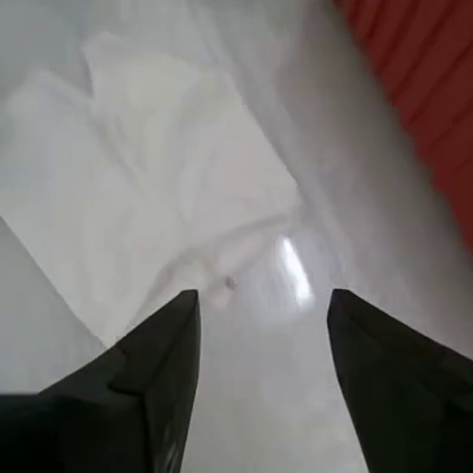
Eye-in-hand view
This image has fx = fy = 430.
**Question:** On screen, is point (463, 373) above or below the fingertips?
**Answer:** below

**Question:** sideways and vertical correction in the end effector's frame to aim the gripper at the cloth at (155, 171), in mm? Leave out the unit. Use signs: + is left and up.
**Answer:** 82, -37

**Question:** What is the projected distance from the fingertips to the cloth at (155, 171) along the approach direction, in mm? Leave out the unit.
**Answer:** 355

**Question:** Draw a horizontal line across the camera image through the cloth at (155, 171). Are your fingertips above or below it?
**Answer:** below

